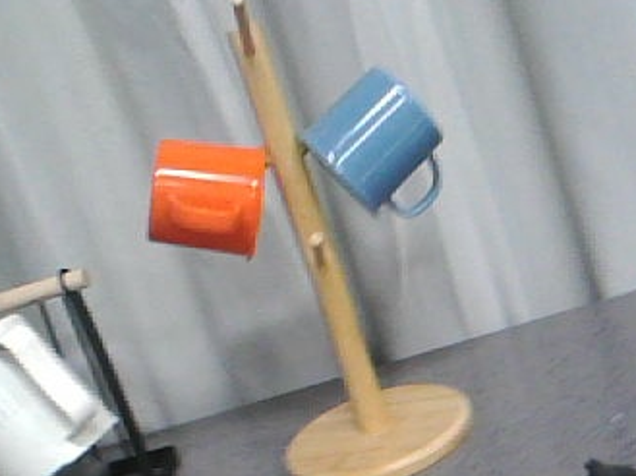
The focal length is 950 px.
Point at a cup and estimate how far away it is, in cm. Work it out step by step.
Location: (377, 132)
Edges: (347, 188), (425, 110)
Size in the image = √((425 - 347)² + (188 - 110)²) = 110 px
Actual size ≈ 7.1 cm
Distance from the camera = focal length × actual size / size in the image = 950 × 7.1 / 110 = 61.3 cm
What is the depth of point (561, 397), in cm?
64.4
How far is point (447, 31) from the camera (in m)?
0.746
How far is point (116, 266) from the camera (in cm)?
82.0
